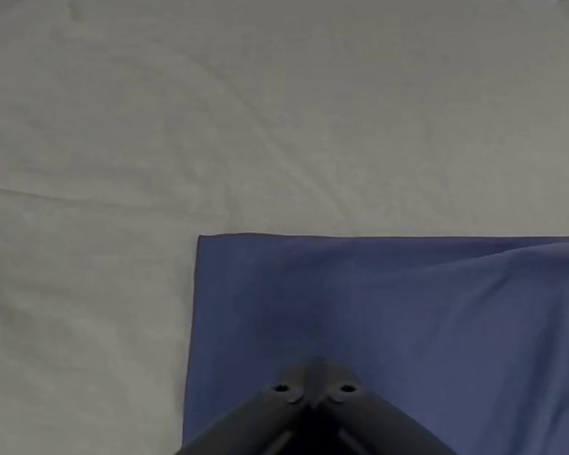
* **pixel (385, 37) camera distance:** 52.4 cm
* **farther target (pixel (46, 267), pixel (535, 391)):** pixel (46, 267)
* **pixel (563, 221) or pixel (114, 36) farther away:** pixel (114, 36)
* **pixel (523, 296) observed depth:** 25.3 cm
* **line length pixel (523, 296) to pixel (140, 454):** 25.6 cm
